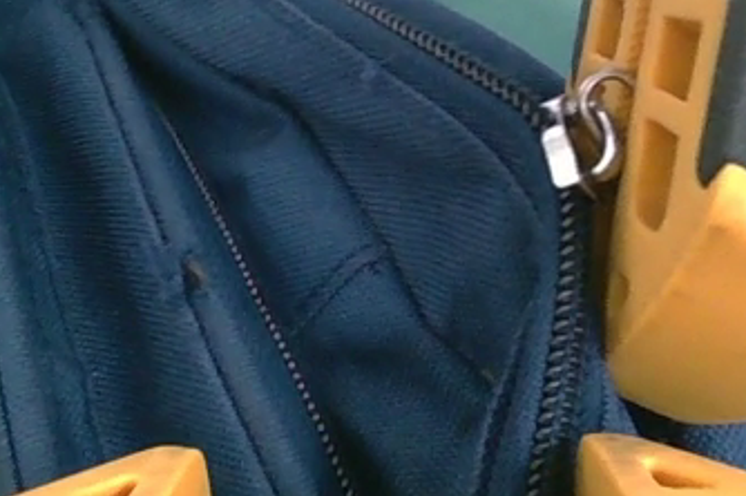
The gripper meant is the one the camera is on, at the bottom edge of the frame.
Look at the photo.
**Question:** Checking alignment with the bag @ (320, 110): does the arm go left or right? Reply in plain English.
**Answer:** Relative to my fingers, the bag @ (320, 110) is on my left.

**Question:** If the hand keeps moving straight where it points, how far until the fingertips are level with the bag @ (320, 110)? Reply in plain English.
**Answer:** In the gripper's forward direction, the gap from the tips to the bag @ (320, 110) measures 5.9 cm.

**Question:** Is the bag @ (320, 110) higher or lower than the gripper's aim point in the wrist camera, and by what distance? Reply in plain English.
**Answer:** The up/down offset of the bag @ (320, 110) from the tool axis, in the end effector's frame, is 1.9 cm up.

